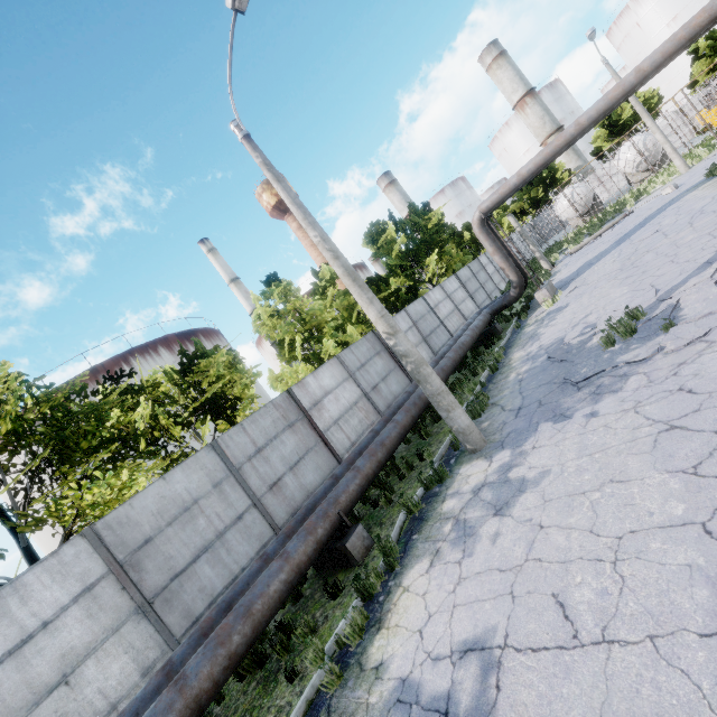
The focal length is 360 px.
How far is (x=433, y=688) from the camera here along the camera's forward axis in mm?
3744

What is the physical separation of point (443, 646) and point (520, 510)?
6.94ft

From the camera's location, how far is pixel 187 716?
4.44 m

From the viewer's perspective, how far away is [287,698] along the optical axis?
504cm

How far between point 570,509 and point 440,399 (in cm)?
346

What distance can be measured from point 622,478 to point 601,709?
2601mm

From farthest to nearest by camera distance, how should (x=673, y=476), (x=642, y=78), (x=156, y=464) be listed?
(x=642, y=78)
(x=156, y=464)
(x=673, y=476)

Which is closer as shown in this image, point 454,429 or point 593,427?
point 593,427

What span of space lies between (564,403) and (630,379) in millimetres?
1196

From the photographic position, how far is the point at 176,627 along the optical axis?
7062 mm

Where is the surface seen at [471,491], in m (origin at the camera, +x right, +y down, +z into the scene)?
(2.07, 2.44, 6.60)

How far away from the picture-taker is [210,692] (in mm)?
4676

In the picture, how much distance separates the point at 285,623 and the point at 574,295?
47.5 ft

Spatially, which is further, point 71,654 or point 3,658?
point 71,654

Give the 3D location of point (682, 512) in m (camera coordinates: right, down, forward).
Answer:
(3.28, 1.56, 3.62)

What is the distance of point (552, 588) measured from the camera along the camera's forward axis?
12.6 ft

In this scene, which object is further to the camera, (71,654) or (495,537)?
(71,654)

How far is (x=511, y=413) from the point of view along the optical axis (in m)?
8.37

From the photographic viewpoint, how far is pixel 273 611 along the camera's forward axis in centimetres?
560

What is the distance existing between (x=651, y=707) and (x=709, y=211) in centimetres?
1546

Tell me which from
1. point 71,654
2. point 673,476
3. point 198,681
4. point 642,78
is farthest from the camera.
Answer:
point 642,78

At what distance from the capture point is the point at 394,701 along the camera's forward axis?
390cm

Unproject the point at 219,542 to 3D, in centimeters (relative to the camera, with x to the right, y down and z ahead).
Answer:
(-318, 420, 818)
